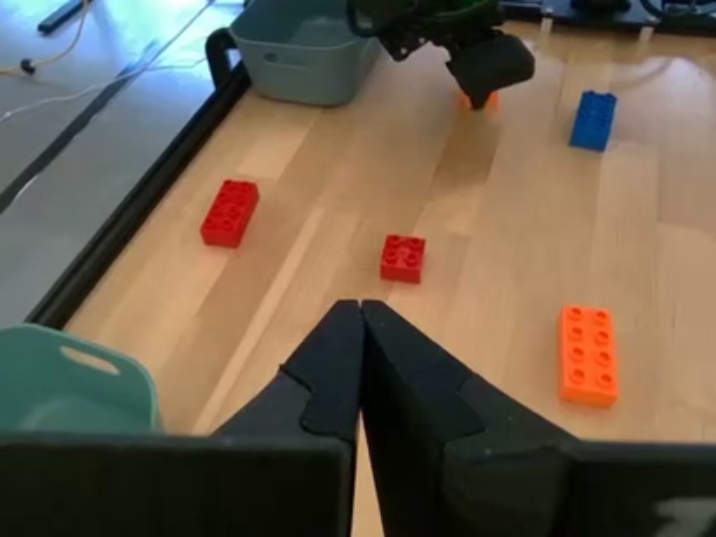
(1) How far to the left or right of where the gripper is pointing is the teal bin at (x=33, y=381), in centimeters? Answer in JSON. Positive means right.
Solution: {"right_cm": -20.4}
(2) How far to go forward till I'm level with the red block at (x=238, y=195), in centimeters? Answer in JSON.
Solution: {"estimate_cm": 40.0}
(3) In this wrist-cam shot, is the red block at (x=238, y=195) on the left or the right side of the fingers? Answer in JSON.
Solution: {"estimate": "left"}
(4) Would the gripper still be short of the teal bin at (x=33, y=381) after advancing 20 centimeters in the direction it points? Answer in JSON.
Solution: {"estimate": true}
